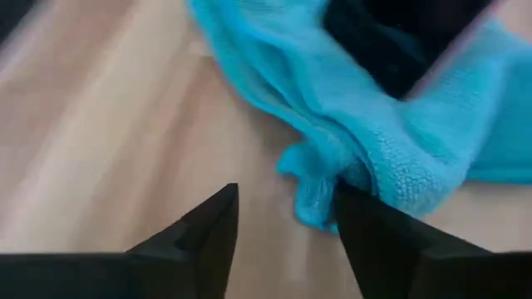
Operator: What vertical offset, in the gripper frame, lies between the bright blue microfiber cloth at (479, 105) and the gripper's approach axis? Roughly is fine.
Robot: Should be 3 cm up.
Operator: Is it a move to the right to line the TCP up with the bright blue microfiber cloth? (Y/N)
Robot: Y
Operator: Is the bright blue microfiber cloth still farther away than 4 cm along the line the tool tip is pointing? (Y/N)
Robot: N
